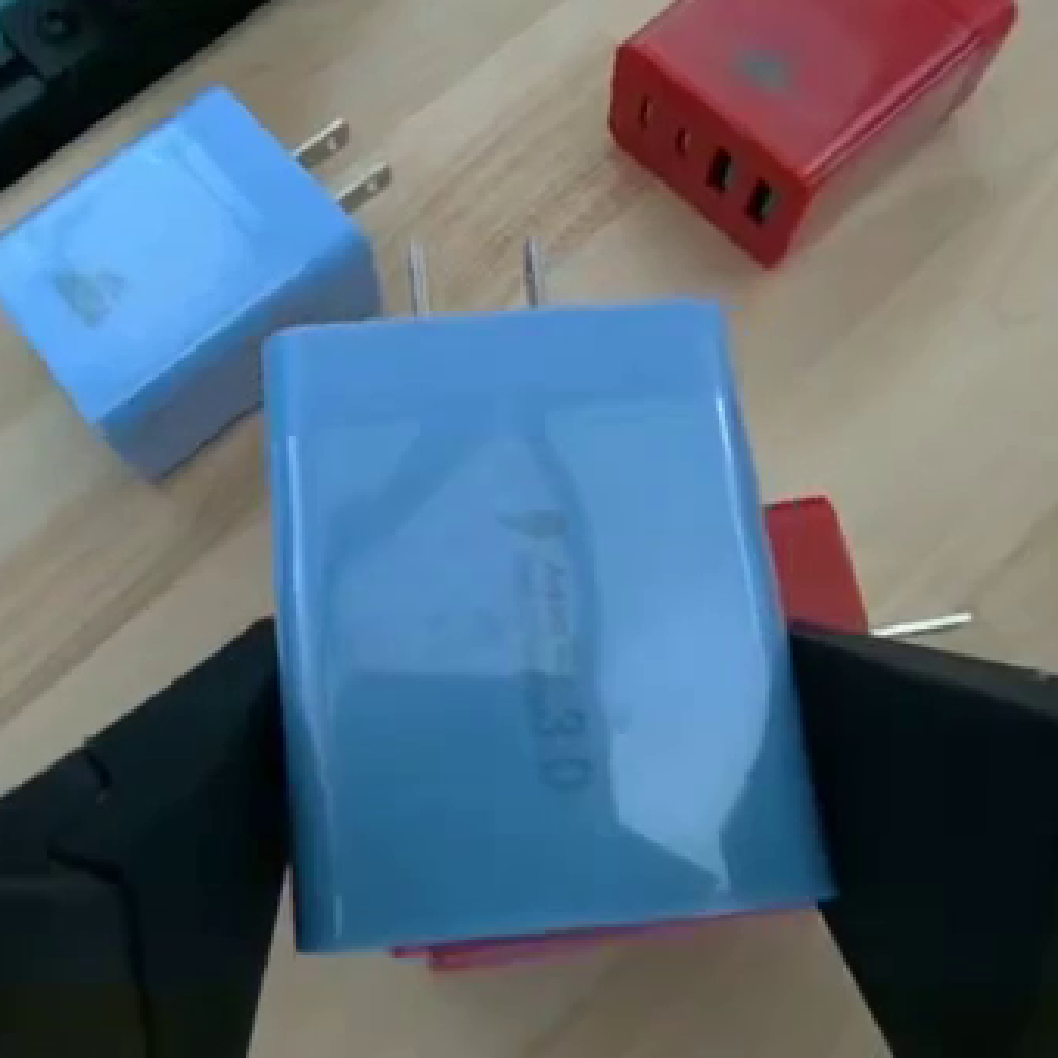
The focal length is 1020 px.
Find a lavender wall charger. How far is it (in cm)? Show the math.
Location: (533, 623)
Opposite edges: (513, 313), (566, 930)
Apparent span = sqrt((566 - 513)**2 + (930 - 313)**2) = 619 px
True span ~ 5.2 cm
Distance = focal length * true span / apparent span = 1020 * 5.2 / 619 = 8.6 cm
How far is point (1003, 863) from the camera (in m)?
0.06
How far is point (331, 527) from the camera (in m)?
0.09
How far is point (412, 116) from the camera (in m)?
0.21
